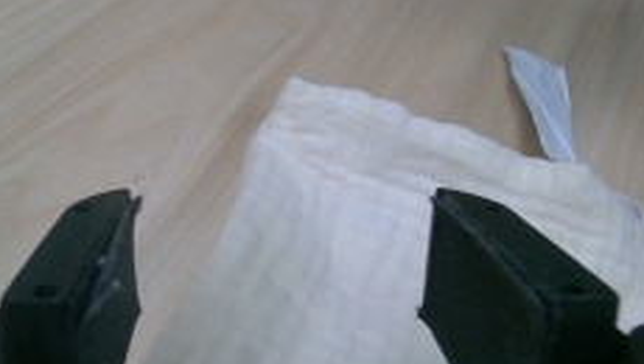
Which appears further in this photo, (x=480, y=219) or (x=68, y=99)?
(x=68, y=99)

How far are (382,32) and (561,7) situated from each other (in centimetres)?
9.8

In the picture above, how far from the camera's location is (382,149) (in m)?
0.203

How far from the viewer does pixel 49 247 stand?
7.8 cm

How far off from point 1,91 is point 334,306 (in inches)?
5.04

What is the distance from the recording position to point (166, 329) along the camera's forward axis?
0.531 feet

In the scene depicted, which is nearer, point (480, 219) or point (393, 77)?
point (480, 219)

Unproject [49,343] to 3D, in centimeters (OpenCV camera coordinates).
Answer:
(-3.2, 1.9, 6.7)

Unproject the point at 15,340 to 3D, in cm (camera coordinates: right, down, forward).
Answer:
(-3.6, 1.9, 6.6)

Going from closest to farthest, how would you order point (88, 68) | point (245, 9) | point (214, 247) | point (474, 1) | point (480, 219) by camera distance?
point (480, 219) → point (214, 247) → point (88, 68) → point (245, 9) → point (474, 1)

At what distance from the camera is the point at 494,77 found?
26.2 centimetres

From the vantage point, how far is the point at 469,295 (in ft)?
0.294

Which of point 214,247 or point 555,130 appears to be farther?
point 555,130

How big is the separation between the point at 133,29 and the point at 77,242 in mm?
158

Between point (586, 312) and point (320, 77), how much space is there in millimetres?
172

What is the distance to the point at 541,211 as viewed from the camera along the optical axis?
21.0 centimetres

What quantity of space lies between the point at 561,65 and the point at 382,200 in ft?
0.418

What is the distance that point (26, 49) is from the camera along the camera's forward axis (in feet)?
0.656

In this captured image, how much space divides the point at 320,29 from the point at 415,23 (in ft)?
0.145

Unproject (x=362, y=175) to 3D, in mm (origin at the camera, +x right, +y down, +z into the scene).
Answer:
(12, -2, 198)

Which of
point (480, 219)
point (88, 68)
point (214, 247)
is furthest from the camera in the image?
point (88, 68)

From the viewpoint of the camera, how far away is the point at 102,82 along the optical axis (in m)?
0.202

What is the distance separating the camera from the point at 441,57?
25.9 cm
